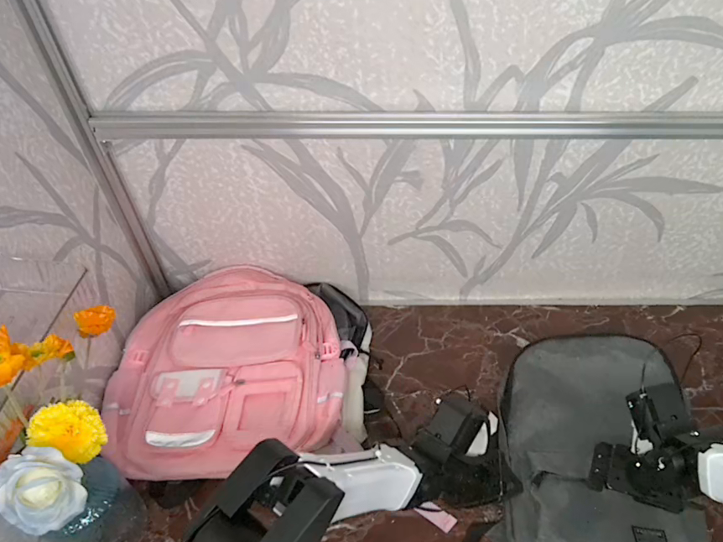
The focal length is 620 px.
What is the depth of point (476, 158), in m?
1.033
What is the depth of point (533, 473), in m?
0.949
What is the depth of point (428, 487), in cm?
72.4
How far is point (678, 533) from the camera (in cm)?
89.7
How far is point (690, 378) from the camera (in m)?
1.128
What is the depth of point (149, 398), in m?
1.009
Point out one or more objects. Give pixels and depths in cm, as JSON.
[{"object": "teal glass vase", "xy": [111, 520], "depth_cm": 95.2}, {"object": "small orange artificial flower", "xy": [96, 319], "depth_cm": 75.1}, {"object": "yellow artificial flower", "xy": [75, 427], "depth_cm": 68.3}]
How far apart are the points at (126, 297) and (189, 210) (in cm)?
19.7
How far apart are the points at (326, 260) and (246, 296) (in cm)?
16.6
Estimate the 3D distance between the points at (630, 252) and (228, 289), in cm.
77.1
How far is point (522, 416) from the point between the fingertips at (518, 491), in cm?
13.5
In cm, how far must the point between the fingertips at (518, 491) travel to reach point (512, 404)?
15.8
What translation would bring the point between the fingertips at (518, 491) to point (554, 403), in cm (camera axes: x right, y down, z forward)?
7.3, -12.4, 10.1
